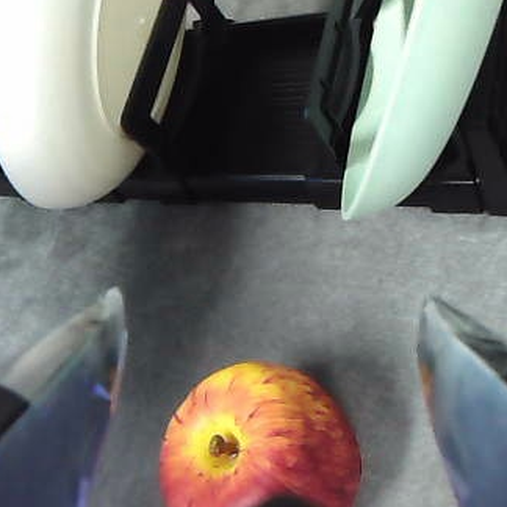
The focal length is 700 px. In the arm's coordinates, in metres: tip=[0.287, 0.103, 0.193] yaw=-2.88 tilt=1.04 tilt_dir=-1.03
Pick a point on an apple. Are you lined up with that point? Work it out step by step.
Apple: pixel (257, 435)
Where the gripper would land if lowered straight down: (467, 496)
Error right in the picture ≈ -0.058 m
Error up in the picture ≈ 0.014 m
Picture right, in the arm's axes = (cos(yaw), sin(yaw)) = (cos(-2.88), sin(-2.88)) = (-0.966, -0.259)
Picture up, in the arm's axes = (-sin(yaw), cos(yaw)) = (0.259, -0.966)
Move = error right × picture right + error up × picture up = -0.058 × (-0.966, -0.259) + 0.014 × (0.259, -0.966) = (0.060, 0.001) m
New position = tip + move = (0.287, 0.103) + (0.060, 0.001) = (0.347, 0.104) m
Distance to move = √(0.060² + 0.001²) = 0.060 m
Lined up (within 0.02 m)? 0.060 ≥ 0.02, so no
